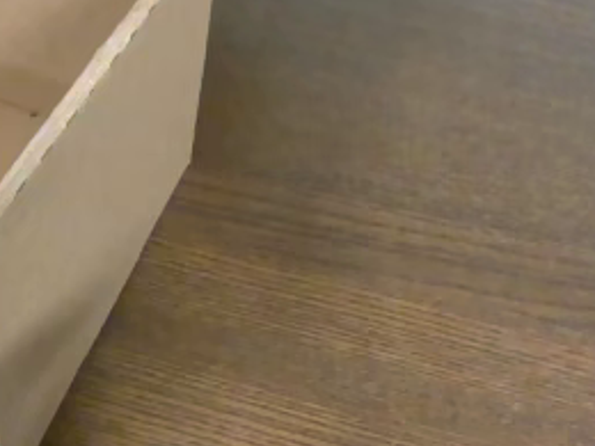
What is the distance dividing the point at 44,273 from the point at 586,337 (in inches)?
7.29

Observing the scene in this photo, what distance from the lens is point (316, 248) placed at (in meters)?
0.26

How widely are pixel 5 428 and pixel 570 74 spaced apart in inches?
11.32

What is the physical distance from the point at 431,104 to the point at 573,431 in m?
0.14

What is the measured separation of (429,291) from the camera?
0.26 meters

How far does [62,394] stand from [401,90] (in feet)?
0.62

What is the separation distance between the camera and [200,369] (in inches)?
8.79

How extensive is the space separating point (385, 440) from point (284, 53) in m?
0.17

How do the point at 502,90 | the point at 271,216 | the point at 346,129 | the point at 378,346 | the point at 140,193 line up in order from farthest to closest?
1. the point at 502,90
2. the point at 346,129
3. the point at 271,216
4. the point at 378,346
5. the point at 140,193

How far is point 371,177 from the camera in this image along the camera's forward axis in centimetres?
28.4

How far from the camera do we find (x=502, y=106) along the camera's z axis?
324 millimetres

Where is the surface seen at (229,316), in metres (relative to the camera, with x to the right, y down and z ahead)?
(-0.022, 0.030, 0.236)

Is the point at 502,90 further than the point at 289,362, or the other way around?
the point at 502,90

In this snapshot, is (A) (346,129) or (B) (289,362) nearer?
(B) (289,362)

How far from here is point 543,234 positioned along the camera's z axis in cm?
28.4

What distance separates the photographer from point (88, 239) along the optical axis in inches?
6.93

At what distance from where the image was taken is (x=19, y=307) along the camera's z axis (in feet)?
0.48

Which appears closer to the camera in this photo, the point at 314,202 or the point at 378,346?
the point at 378,346

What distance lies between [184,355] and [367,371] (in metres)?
0.06

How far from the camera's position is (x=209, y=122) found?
0.941ft

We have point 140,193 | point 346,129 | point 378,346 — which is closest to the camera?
point 140,193

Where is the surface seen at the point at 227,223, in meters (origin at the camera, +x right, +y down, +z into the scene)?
(-0.025, 0.000, 0.259)

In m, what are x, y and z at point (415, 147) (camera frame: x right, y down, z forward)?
(0.046, -0.030, 0.299)
